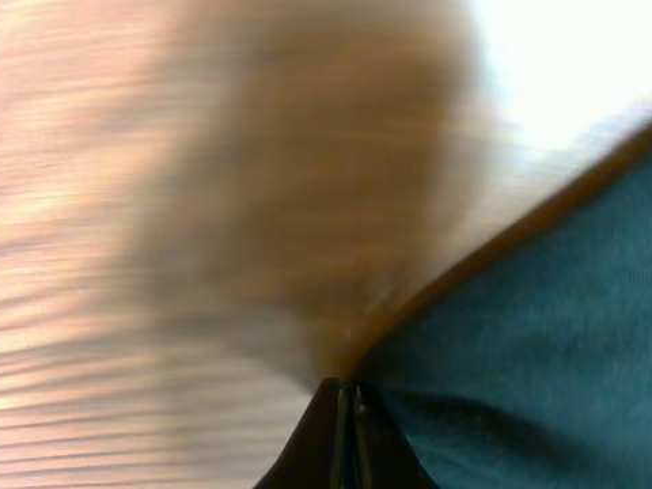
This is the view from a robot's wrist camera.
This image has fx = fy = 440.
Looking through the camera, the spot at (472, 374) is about 0.093 meters away.
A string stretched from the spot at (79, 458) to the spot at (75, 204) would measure 0.072 meters.
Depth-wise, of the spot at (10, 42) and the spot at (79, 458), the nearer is the spot at (10, 42).
